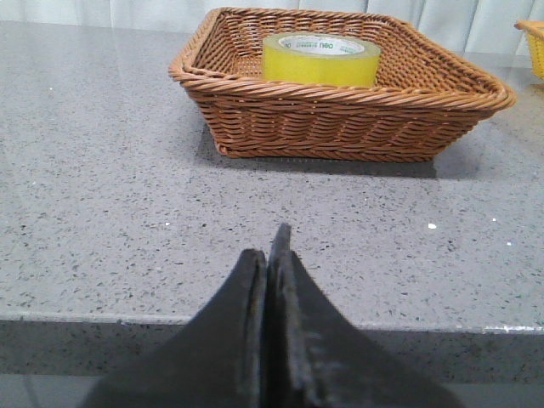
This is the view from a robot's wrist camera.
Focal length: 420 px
A string stretched from the spot at pixel (279, 55) to the spot at pixel (410, 356) would measure 267 mm.
A string stretched from the spot at pixel (453, 98) to the spot at pixel (267, 367) would measure 233 mm.
A string stretched from the spot at pixel (181, 352) to the spot at pixel (305, 344) would measure 20 mm.
The range from the camera to the spot at pixel (267, 367) is 92 mm.
Of the spot at pixel (453, 98) and the spot at pixel (410, 356), the more remote from the camera is the spot at pixel (453, 98).
Subtracting the depth of the spot at pixel (358, 197) from that of the spot at pixel (279, 55) gives 86 mm.
As far as I can tell, the spot at pixel (305, 344) is 69 mm from the camera.
The spot at pixel (181, 352) is at a depth of 66 mm.
